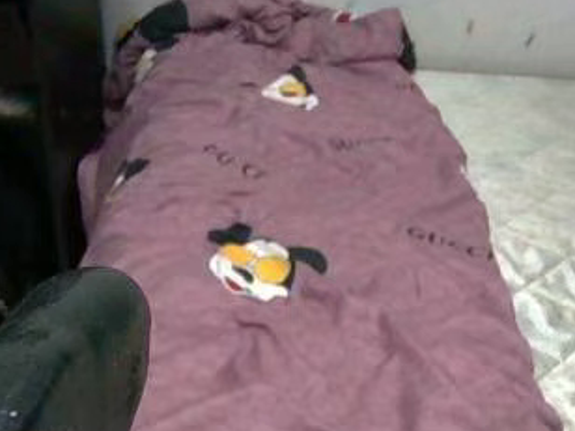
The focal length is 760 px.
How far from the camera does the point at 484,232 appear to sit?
0.853 meters

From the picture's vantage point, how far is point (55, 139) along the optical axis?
1143mm

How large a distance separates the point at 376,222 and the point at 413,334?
20.6 cm

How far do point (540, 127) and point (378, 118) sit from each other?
0.968 ft

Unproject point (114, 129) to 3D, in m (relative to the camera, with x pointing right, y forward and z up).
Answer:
(-0.261, 1.185, 0.129)

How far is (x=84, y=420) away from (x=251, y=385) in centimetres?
51.5

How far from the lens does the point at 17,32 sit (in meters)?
1.029

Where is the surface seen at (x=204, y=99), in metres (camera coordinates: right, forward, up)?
(-0.114, 1.077, 0.160)

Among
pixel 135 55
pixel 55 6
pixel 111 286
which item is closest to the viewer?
pixel 111 286

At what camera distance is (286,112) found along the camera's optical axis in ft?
3.462

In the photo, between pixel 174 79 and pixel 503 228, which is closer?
pixel 503 228

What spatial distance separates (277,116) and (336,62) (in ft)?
0.861

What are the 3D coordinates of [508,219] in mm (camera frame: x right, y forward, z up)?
(270, 908, -5)

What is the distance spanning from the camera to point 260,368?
608 mm

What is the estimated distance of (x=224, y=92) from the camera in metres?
1.102

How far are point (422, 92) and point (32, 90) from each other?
1.892 ft

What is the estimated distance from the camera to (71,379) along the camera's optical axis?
0.075 metres

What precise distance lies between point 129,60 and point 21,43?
279mm

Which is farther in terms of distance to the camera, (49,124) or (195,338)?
(49,124)

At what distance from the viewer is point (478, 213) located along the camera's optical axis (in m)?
0.881

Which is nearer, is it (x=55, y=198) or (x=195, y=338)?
(x=195, y=338)

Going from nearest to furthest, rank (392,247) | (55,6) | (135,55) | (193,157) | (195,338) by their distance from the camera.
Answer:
1. (195,338)
2. (392,247)
3. (193,157)
4. (55,6)
5. (135,55)

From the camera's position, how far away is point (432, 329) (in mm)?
661
